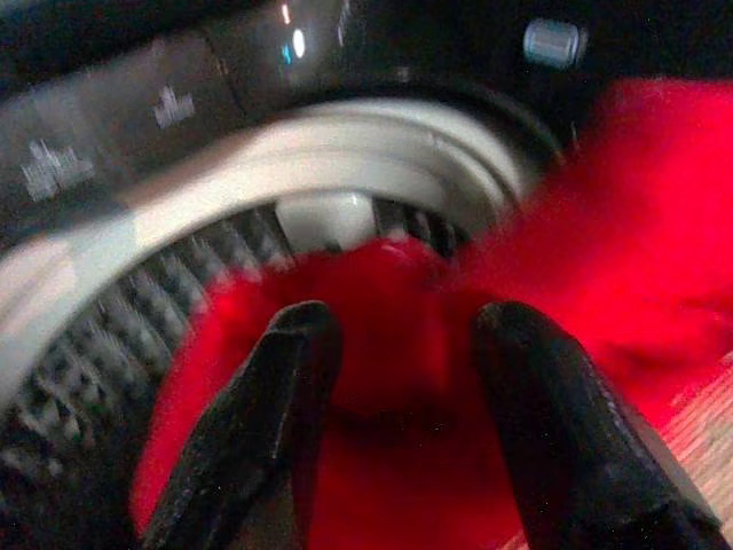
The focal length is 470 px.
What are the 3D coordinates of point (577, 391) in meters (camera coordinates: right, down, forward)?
(0.029, 0.016, 0.065)

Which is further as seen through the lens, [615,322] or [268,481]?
[615,322]

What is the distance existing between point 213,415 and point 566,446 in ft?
0.157

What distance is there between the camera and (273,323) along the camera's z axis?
3.21 inches

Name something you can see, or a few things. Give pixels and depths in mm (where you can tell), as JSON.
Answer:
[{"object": "red garment", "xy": [641, 241]}, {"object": "washer", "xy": [333, 150], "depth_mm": 401}]

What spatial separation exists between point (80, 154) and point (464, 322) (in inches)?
12.78

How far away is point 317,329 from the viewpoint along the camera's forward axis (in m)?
0.084

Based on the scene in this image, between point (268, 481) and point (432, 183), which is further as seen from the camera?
point (432, 183)

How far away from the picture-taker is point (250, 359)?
0.234 feet

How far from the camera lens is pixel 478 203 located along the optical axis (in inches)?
14.82

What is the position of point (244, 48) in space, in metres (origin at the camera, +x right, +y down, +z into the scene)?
(-0.090, -0.163, 0.330)

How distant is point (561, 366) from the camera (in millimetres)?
69

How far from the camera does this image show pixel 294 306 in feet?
0.292

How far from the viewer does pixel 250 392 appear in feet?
0.216

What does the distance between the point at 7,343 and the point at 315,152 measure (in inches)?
11.36

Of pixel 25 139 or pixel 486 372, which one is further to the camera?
pixel 25 139

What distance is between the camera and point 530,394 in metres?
0.071
